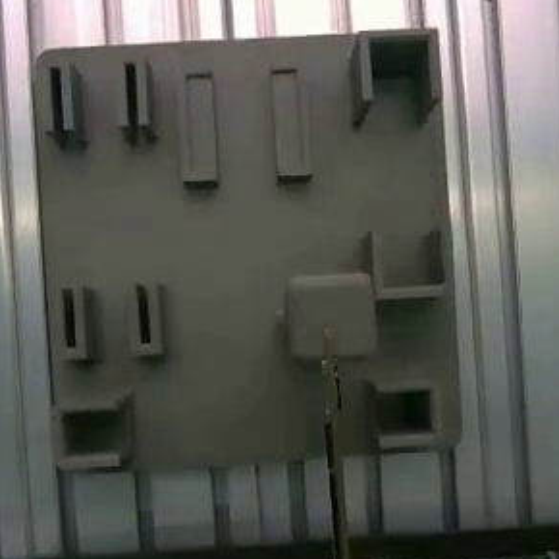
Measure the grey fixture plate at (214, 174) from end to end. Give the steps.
Physical size ≈ 21.4 cm
Opposite edges: (235, 44), (258, 461)
Apparent size = sqrt((258 - 235)^2 + (461 - 44)^2) = 418 px
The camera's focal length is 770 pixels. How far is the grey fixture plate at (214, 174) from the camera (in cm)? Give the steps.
Distance from the camera = focal length * physical size / apparent size = 770 * 21.4 / 418 = 39.4 cm
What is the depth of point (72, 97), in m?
0.366
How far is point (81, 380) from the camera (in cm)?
38.7
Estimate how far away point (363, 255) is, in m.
0.390
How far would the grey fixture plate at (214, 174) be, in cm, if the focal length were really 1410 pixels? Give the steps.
Distance from the camera = focal length * physical size / apparent size = 1410 * 21.4 / 418 = 72.2 cm
